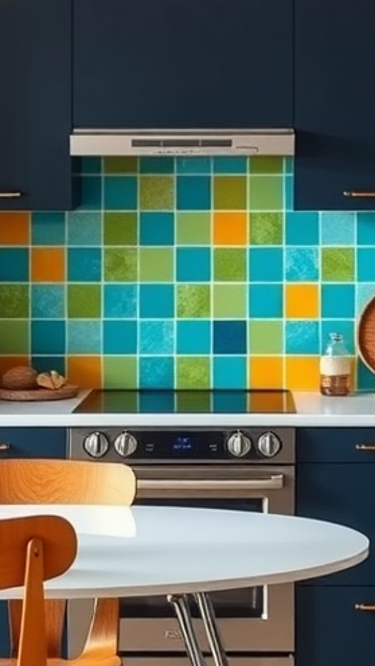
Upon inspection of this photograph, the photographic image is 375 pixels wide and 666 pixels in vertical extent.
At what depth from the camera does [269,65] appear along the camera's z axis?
192 inches

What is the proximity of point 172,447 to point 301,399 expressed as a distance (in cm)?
56

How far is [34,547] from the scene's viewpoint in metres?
2.77

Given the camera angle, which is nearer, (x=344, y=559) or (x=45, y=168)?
(x=344, y=559)

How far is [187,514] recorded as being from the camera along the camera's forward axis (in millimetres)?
3529

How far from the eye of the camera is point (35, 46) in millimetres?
4891

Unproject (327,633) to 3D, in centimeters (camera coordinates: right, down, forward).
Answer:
(39, 83, 466)

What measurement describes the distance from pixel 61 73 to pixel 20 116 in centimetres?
17

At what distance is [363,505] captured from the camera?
15.3ft

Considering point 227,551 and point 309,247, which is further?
point 309,247

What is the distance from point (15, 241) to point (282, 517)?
2.01m

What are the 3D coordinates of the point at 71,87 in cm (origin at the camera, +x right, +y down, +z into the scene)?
(-34, -72, 489)

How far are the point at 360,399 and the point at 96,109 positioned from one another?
1160 mm

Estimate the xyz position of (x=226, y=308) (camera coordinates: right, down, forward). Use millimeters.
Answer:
(122, -78, 5249)

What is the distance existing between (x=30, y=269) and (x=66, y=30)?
79 centimetres

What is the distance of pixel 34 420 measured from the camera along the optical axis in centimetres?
464

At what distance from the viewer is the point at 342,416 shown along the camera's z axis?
462 centimetres

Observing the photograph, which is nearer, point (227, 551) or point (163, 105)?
point (227, 551)

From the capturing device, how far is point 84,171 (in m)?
5.21

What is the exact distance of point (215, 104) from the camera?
489 centimetres

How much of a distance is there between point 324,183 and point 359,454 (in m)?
0.83
